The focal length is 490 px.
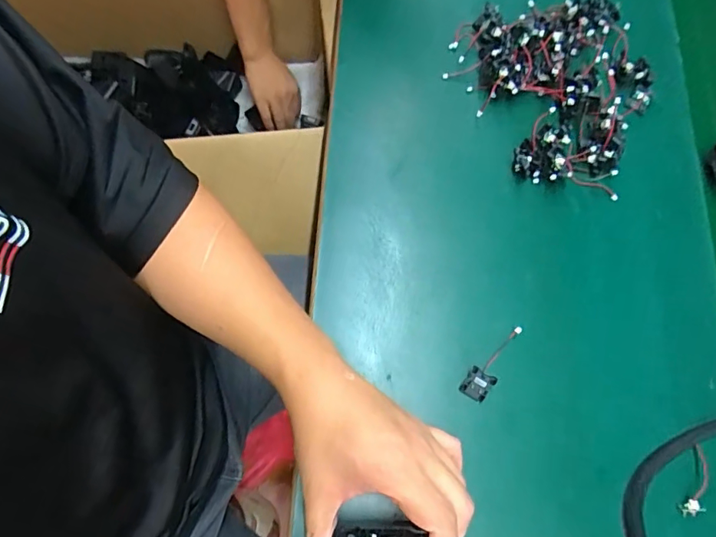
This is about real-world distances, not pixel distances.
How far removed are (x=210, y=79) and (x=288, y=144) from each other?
367mm

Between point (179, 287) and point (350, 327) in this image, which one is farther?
point (350, 327)

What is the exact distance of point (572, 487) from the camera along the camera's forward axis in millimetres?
363

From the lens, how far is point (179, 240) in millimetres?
349

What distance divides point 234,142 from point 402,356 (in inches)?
14.16

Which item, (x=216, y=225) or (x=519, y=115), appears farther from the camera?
(x=519, y=115)

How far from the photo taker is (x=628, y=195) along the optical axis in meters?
0.442

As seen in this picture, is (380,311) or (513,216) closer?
(380,311)

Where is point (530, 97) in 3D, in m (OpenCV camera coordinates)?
(0.162, -0.160, 0.466)

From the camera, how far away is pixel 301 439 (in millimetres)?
327

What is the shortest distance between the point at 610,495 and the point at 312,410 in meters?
0.233

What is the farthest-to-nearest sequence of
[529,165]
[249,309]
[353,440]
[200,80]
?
[200,80] → [529,165] → [249,309] → [353,440]

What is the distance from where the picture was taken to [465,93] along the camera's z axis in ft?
1.574

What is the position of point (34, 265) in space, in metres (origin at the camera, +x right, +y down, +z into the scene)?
(-0.167, -0.001, 0.250)

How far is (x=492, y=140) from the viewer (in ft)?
1.527

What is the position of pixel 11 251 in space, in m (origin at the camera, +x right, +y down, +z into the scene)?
(-0.169, -0.008, 0.235)

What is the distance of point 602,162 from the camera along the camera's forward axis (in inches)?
17.33

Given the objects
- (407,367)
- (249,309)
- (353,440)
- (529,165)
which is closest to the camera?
(353,440)

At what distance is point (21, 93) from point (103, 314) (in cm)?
13.4

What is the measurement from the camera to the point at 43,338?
259 mm

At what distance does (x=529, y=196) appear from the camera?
0.448m

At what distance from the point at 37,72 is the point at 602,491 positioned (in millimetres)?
463

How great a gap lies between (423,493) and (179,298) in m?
0.215
